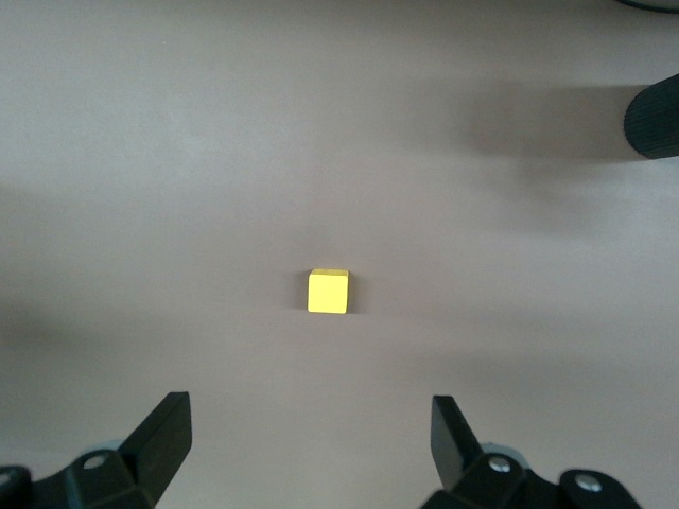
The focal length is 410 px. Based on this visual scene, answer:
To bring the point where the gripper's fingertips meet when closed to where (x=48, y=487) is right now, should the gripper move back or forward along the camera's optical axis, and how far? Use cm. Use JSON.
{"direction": "back", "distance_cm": 6.0}

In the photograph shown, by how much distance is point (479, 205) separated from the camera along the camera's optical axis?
554 mm

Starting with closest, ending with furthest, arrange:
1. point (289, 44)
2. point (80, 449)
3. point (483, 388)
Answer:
point (289, 44) < point (483, 388) < point (80, 449)

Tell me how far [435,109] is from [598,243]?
286 millimetres

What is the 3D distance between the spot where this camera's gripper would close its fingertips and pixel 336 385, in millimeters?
449

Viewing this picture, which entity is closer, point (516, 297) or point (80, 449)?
point (516, 297)

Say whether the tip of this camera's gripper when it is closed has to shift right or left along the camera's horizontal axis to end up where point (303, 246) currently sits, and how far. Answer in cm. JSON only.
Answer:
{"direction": "left", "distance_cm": 4.2}

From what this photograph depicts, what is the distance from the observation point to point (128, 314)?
595 mm

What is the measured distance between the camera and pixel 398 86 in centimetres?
54.0

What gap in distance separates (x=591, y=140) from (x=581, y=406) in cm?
37.1

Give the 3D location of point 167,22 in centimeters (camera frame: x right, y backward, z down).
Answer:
(-23.4, -54.3, -31.2)

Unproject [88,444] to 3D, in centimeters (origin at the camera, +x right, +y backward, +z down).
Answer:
(-38.9, -62.3, 29.0)

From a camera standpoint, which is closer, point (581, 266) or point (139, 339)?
point (581, 266)

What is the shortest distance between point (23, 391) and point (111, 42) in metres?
0.528

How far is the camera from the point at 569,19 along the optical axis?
1.706ft

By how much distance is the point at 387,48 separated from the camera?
535mm

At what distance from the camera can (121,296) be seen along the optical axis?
0.592 meters

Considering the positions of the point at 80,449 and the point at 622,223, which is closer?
the point at 622,223

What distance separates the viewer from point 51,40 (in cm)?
55.3

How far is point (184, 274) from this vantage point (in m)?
0.584

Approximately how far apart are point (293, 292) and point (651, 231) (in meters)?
0.495

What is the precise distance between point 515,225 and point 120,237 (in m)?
0.552

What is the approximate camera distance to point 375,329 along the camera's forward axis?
22.91 inches

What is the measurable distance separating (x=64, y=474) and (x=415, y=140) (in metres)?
0.519

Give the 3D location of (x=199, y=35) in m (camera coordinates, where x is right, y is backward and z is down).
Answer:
(-0.190, -0.543, -0.295)

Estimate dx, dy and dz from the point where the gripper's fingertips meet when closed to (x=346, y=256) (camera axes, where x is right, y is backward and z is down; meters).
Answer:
(0.017, -0.407, -0.060)

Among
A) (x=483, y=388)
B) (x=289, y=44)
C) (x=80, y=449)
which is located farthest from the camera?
(x=80, y=449)
